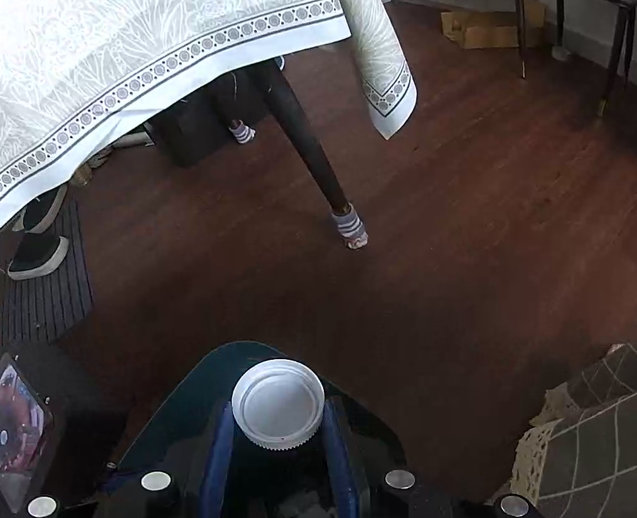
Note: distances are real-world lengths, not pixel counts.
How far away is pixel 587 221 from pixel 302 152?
616 mm

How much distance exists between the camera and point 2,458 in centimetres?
9.6

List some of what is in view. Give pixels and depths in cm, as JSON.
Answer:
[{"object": "white cap", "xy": [278, 403], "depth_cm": 12.0}, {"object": "floor", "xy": [467, 259], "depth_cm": 68.6}]

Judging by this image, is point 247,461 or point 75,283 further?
point 75,283

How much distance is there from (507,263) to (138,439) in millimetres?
656

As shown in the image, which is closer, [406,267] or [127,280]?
[406,267]

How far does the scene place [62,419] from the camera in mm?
101

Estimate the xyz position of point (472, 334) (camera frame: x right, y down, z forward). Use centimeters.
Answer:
(25.8, 11.8, 59.5)

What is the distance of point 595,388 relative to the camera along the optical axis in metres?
0.308

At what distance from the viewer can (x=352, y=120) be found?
1040mm

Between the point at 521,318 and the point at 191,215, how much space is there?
776 millimetres

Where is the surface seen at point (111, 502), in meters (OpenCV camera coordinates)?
(-0.040, 0.048, 0.057)

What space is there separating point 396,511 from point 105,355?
32.28 inches

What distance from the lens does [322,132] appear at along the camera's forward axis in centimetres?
102.6

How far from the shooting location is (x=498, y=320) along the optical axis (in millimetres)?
599

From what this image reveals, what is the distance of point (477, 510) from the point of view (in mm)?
65

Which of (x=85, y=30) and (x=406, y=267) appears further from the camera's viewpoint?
(x=406, y=267)

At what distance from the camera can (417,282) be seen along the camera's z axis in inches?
26.72
